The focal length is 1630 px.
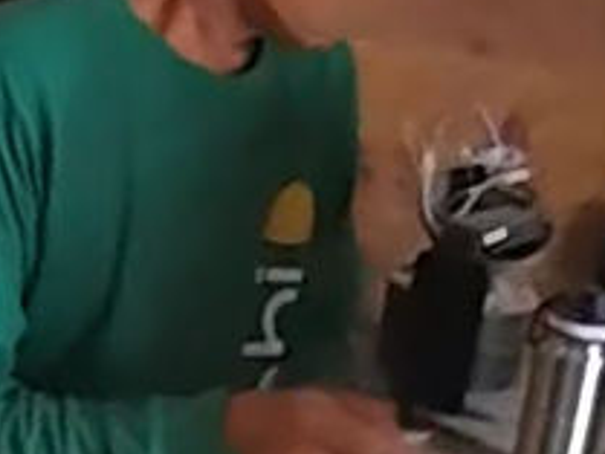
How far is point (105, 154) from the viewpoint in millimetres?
1128

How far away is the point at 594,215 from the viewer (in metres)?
1.995

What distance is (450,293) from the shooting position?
5.897 feet

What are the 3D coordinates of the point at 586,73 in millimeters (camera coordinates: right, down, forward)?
(336, -184, 2002)

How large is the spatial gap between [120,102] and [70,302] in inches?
5.63

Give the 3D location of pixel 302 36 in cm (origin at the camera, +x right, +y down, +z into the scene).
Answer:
(0.0, -13.9, 119.7)

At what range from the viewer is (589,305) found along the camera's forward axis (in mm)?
1638

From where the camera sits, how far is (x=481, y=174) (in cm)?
177.6

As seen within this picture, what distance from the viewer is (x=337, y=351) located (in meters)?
1.375

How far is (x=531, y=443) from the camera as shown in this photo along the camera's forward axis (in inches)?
67.20

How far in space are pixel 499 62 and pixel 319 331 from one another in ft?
2.409

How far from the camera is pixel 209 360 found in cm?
119.1

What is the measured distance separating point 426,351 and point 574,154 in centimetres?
33.8

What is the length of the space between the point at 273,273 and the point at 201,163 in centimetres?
12.0

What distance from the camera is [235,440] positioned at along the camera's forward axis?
3.313 feet

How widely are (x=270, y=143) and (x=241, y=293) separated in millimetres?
112

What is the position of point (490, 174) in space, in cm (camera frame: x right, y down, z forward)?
(19.9, -5.6, 177.7)

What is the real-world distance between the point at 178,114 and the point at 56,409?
0.739 feet
